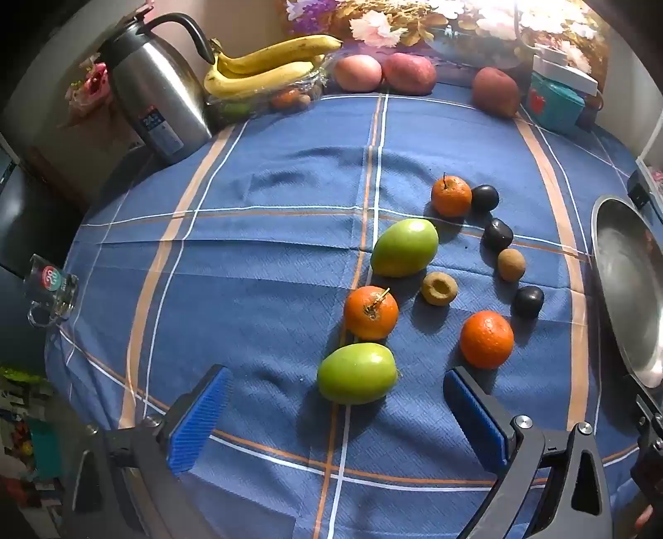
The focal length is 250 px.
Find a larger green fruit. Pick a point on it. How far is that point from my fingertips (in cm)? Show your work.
Where the fingertips would meet: pixel (335, 358), depth ≈ 13.1 cm
Larger green fruit: pixel (360, 373), depth ≈ 14.4 cm
Forward = object depth - fingertip depth = 14.4 - 13.1 = 1.3 cm
Right of the fingertips ≈ 1.5 cm
Down from the fingertips ≈ 1.3 cm
Distance = sqrt(forward^2 + right^2 + down^2) = sqrt(1.3^2 + 1.5^2 + 1.3^2) = 2.4 cm
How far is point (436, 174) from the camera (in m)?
0.219
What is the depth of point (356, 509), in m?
0.137
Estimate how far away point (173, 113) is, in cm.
24.4
